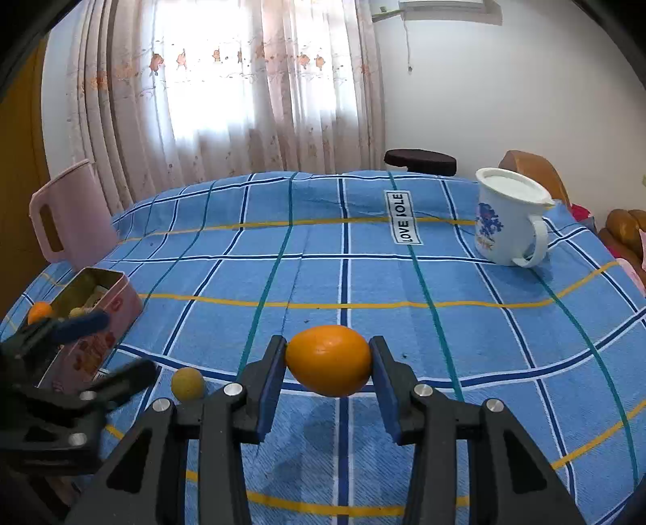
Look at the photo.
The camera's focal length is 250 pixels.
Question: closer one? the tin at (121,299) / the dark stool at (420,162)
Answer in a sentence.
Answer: Of the dark stool at (420,162) and the tin at (121,299), the one nearer the lens is the tin.

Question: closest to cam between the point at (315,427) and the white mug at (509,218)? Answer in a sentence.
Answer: In the depth comparison of the point at (315,427) and the white mug at (509,218), the closer one is the point at (315,427).

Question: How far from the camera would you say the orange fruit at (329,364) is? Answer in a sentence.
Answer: The estimated depth of the orange fruit at (329,364) from the camera is 0.099 m.

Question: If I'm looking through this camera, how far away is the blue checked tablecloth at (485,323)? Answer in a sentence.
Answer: The blue checked tablecloth at (485,323) lies at roughly 0.178 m from the camera.

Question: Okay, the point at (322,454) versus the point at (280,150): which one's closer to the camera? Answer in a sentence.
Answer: Comparing how far the point at (322,454) and the point at (280,150) are from the camera, the nearer is the point at (322,454).

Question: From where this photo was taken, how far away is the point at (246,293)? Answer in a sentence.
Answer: The range from the camera to the point at (246,293) is 0.237 m.

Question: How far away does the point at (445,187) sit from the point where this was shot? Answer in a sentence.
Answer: From the lens, the point at (445,187) is about 0.317 m away.

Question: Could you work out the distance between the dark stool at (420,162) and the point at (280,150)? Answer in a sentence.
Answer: The 3D distance between the dark stool at (420,162) and the point at (280,150) comes to 1.046 m.

